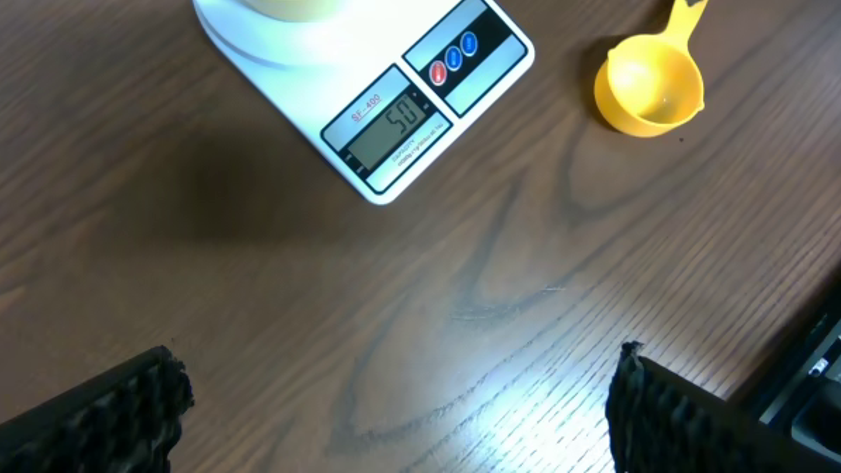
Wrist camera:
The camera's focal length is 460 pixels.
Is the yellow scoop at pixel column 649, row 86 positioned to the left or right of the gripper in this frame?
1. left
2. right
2.

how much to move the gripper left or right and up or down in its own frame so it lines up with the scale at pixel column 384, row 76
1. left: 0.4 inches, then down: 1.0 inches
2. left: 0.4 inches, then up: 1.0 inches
2.

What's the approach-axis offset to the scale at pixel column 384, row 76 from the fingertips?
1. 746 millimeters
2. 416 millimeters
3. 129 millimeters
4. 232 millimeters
4.

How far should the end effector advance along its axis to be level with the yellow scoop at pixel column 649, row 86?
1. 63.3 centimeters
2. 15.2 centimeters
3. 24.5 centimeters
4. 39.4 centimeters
3.

